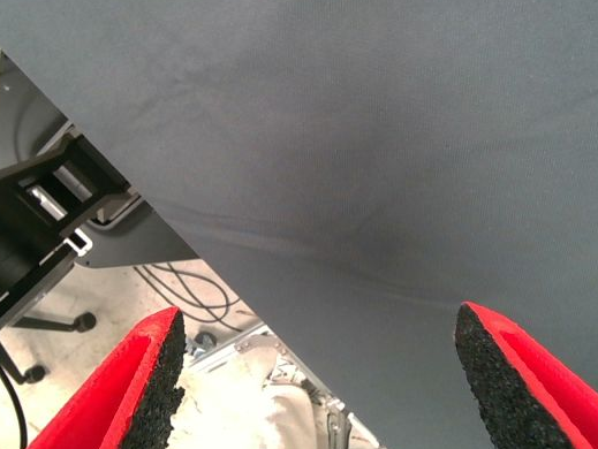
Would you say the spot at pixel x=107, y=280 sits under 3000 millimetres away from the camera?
Yes.
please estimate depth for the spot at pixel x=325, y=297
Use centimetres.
Around 25.8 centimetres.
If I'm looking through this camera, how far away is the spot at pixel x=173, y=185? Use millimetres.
Around 235 millimetres.
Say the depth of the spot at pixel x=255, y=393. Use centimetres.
Around 158.0 centimetres.
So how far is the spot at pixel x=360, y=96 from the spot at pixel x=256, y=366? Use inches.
Around 56.5 inches.
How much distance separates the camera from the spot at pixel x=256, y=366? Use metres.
Around 1.522 metres.
